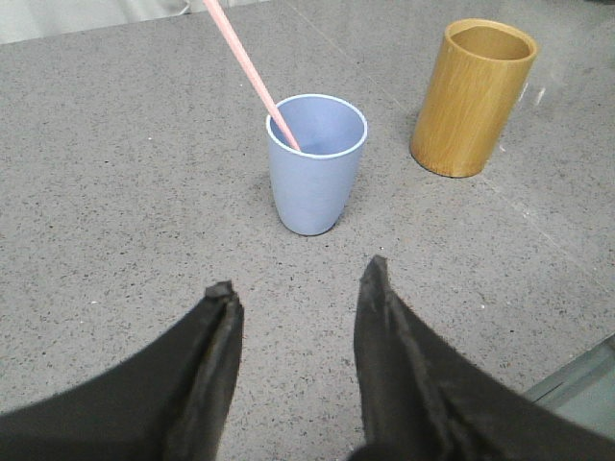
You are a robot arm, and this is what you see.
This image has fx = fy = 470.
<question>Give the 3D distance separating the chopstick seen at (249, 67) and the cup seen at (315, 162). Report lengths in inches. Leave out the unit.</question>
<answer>3.2</answer>
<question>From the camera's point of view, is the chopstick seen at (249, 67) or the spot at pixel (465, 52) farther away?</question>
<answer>spot at pixel (465, 52)</answer>
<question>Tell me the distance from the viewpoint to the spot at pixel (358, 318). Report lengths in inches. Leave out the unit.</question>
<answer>4.9</answer>
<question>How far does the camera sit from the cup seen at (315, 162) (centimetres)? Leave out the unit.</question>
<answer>33.9</answer>
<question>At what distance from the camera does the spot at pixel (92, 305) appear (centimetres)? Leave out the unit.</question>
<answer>36.2</answer>
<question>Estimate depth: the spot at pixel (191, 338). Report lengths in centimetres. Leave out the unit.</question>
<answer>8.7</answer>
